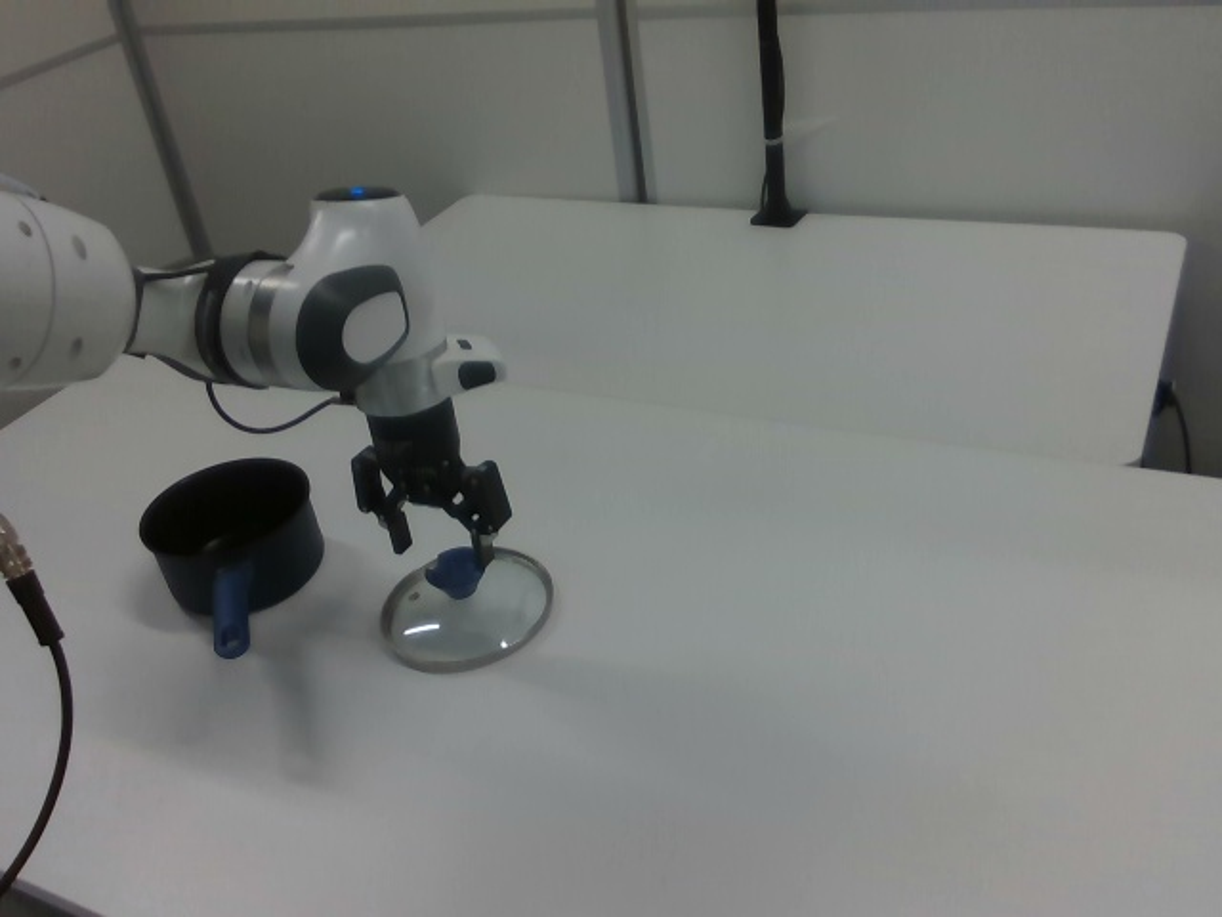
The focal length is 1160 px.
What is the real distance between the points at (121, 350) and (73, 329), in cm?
4.7
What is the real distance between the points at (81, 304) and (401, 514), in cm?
47.5
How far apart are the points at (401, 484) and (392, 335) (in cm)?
18.4
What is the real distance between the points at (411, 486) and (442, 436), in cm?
6.9
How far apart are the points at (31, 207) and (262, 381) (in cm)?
26.0
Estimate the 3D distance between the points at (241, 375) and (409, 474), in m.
0.20
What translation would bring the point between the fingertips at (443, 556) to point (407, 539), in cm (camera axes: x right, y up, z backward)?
-3.7, 1.5, -1.9
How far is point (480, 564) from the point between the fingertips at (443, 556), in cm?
4.9
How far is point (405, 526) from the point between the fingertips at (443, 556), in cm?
4.9
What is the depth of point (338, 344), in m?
0.84
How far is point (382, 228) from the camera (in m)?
0.89
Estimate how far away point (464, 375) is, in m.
0.97
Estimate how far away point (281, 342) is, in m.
0.83
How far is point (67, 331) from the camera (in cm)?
63.5
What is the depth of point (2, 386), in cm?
64.7
